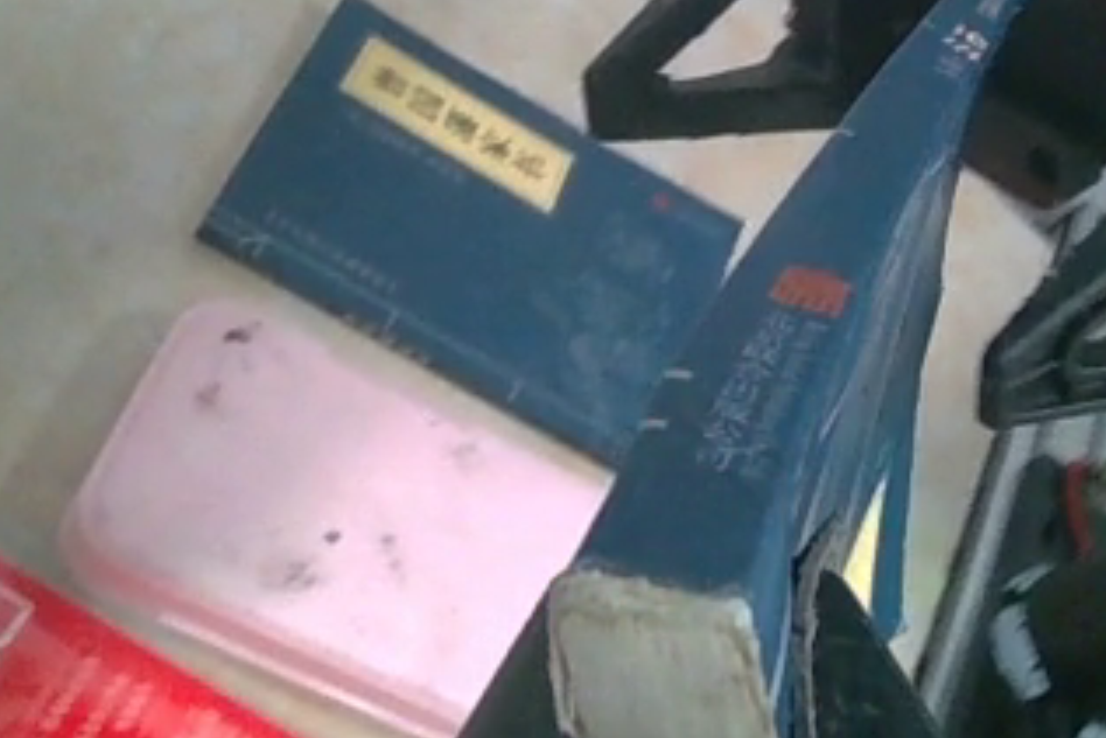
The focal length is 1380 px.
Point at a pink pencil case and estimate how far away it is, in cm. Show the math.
Position in the image: (320, 526)
Opposite edges: (256, 661), (393, 389)
Size in the image = √((393 − 256)² + (661 − 389)²) = 305 px
Real size ≈ 8.7 cm
Distance from the camera = focal length × real size ÷ size in the image = 1380 × 8.7 ÷ 305 = 39.4 cm
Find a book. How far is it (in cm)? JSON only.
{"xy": [407, 194], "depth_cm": 48.8}
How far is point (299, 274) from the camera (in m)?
0.445
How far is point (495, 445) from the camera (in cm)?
42.2
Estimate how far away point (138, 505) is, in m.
0.353
